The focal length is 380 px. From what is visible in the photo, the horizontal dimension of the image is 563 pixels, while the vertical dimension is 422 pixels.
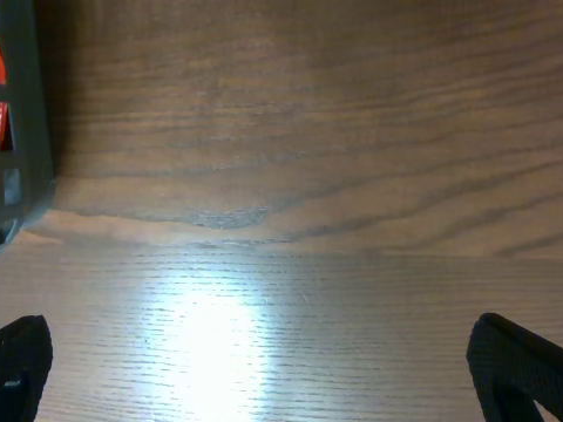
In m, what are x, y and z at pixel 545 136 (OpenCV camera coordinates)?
(0.148, -0.042, 0.218)

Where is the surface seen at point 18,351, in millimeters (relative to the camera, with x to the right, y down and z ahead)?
(-56, 30, 78)

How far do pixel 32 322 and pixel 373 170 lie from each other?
0.629 ft

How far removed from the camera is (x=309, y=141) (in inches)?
9.12

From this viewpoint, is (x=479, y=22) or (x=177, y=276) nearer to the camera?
(x=479, y=22)

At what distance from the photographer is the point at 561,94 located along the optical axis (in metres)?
0.214

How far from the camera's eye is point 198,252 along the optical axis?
25.1 centimetres

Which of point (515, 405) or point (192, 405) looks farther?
point (192, 405)

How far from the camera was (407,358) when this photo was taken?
249 millimetres

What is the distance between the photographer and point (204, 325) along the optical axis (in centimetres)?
26.0

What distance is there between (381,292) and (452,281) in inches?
1.67

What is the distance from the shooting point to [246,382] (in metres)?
0.264

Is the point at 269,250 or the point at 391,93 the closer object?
the point at 391,93

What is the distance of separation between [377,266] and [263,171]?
92mm

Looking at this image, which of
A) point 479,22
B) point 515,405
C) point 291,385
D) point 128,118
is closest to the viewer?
point 515,405

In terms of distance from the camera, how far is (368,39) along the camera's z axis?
0.718 feet

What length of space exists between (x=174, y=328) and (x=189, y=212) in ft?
0.275

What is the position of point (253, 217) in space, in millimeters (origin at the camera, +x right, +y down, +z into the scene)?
(-18, 4, 243)

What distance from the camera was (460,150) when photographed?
0.224 m

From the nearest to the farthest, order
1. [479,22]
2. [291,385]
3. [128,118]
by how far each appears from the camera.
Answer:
[479,22], [128,118], [291,385]

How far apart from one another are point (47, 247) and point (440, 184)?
265 mm

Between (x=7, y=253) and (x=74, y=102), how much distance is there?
0.123 meters

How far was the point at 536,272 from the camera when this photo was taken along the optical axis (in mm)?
232
